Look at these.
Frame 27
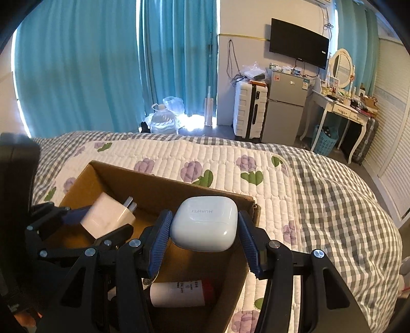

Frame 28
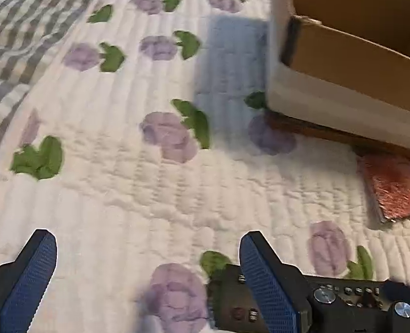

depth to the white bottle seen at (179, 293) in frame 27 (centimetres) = 14
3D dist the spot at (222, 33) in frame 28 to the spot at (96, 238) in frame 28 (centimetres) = 26
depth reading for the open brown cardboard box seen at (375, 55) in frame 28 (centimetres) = 18
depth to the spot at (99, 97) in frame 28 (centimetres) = 22
